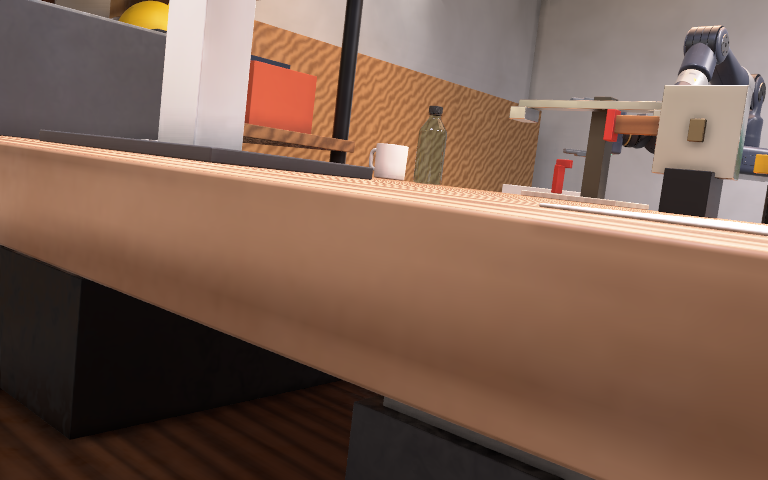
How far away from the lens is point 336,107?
1803mm

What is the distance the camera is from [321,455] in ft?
3.418

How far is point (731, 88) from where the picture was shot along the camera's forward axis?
1158 mm

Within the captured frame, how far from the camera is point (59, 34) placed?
112.6 centimetres

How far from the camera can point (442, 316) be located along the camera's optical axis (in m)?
0.190

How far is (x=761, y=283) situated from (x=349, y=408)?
1175 millimetres

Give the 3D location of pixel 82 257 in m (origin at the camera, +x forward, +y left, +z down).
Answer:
(0.329, 0.147, 0.009)

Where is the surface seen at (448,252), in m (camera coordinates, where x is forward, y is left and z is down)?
(0.188, -0.018, 0.003)

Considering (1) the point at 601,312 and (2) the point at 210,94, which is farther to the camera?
(2) the point at 210,94

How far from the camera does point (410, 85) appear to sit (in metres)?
2.949

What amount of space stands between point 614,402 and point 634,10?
13.505 feet

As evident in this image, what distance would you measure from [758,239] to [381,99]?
2.678 metres

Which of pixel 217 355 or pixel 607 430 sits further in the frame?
pixel 217 355

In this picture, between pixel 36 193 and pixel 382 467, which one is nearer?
pixel 36 193

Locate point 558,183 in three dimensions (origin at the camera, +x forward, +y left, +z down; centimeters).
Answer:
(163.6, -42.2, -13.7)

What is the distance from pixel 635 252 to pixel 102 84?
3.967 ft

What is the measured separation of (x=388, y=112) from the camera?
2.867 meters

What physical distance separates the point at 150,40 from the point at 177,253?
1098 millimetres

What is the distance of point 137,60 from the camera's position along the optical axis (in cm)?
123.5

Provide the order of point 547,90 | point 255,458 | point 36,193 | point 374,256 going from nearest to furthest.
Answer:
point 374,256 → point 36,193 → point 255,458 → point 547,90

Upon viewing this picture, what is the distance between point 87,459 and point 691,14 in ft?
12.112

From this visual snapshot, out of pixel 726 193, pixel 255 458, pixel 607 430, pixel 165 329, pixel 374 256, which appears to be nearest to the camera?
pixel 607 430

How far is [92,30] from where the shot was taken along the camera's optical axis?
1.166 metres
